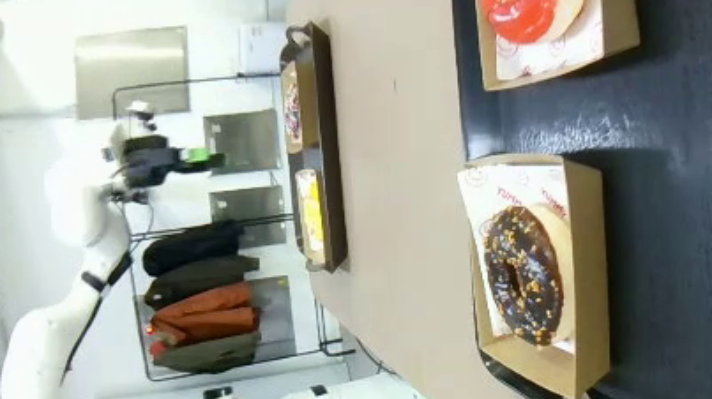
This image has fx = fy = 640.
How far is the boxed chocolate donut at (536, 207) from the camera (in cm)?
41.8
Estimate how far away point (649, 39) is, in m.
0.313
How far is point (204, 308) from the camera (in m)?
4.146
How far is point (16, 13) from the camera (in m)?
3.717
